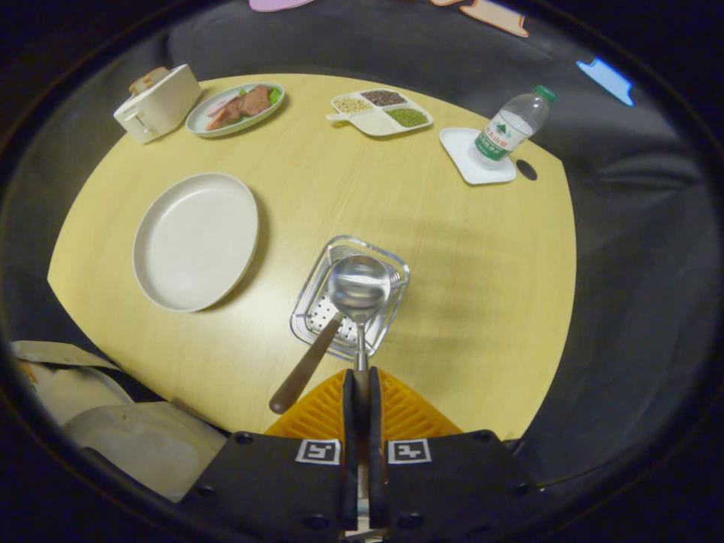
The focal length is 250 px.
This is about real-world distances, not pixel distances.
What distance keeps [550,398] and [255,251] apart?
1.779 feet

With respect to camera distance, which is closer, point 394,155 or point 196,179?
point 196,179

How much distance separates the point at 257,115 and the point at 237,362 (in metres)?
0.454

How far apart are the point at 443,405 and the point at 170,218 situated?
50.4cm

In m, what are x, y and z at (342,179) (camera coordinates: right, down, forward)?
(-0.029, -0.151, 0.332)

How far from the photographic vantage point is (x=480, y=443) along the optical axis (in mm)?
54

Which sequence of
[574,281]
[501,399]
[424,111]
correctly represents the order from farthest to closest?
1. [424,111]
2. [574,281]
3. [501,399]

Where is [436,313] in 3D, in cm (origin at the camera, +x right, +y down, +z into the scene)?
(9.4, 6.0, 30.0)

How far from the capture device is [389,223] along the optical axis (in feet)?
1.054

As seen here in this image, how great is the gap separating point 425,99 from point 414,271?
0.435m

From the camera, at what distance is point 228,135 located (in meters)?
0.344

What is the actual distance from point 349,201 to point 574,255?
0.413 meters

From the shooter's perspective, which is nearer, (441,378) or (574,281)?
(441,378)

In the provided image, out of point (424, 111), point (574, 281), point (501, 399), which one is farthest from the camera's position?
point (424, 111)

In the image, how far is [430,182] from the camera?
13.35 inches

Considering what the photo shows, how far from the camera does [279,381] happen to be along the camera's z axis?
0.900 feet

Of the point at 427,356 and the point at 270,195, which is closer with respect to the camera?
the point at 427,356

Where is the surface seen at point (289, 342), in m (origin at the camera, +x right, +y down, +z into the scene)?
(-0.090, 0.099, 0.285)

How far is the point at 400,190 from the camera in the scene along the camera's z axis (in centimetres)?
33.3

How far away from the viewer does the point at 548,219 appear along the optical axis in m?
0.340

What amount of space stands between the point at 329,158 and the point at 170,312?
35.8 cm

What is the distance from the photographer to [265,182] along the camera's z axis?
0.325 m

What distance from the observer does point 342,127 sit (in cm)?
35.6
